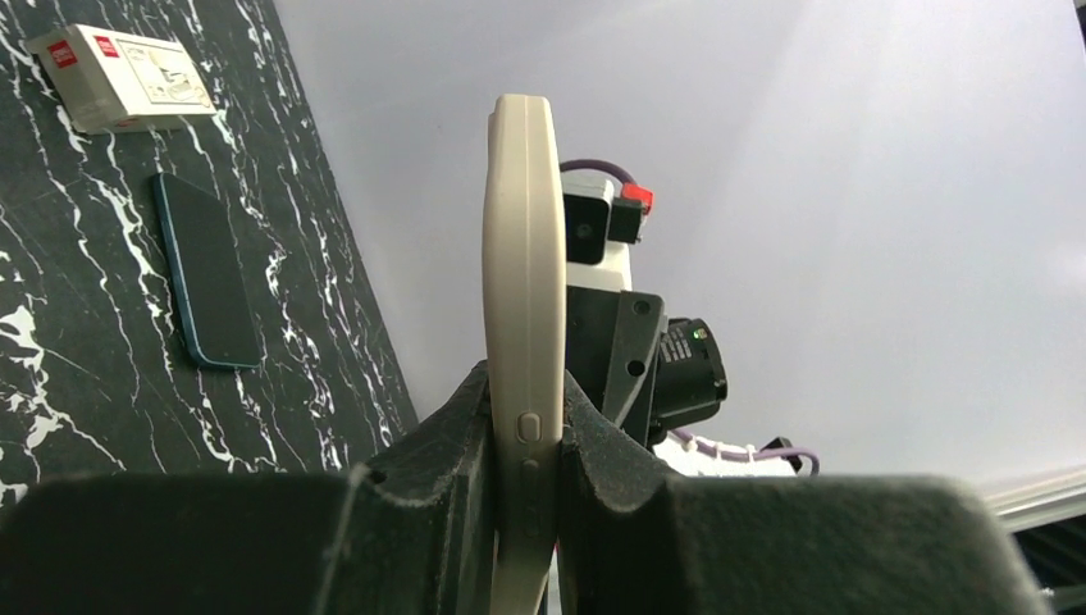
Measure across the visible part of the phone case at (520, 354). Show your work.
Physical size ~ 1.2 cm
Opposite edges: (488, 354), (564, 354)
Size in the image = 564 - 488 = 76 px
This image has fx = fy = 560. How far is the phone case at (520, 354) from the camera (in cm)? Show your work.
Depth = focal length * physical size / size in the image = 560 * 1.2 / 76 = 8.8 cm
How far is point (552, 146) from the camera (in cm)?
9.7
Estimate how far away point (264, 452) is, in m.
0.410
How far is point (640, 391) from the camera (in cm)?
25.5
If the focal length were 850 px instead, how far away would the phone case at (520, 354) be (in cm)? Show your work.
Depth = focal length * physical size / size in the image = 850 * 1.2 / 76 = 13.4 cm
